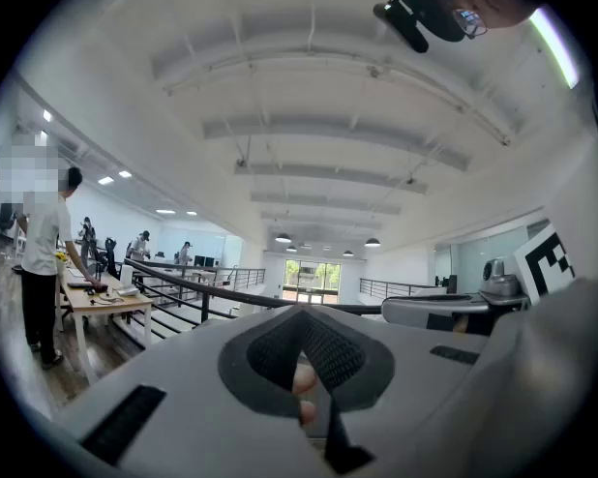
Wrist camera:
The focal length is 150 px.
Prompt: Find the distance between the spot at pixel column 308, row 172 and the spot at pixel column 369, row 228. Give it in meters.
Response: About 4.59 meters.

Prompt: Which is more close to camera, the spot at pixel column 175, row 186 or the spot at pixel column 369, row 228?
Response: The spot at pixel column 175, row 186.

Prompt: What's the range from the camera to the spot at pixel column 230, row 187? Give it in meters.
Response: About 3.83 meters.

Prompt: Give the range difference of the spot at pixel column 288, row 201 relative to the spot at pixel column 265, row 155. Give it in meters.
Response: About 1.94 meters.

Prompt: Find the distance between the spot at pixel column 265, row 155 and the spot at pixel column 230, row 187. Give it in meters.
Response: About 1.43 meters.

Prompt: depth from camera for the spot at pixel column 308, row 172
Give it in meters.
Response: About 3.59 meters.

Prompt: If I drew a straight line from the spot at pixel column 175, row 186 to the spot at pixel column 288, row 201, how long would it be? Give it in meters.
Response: About 3.62 meters.

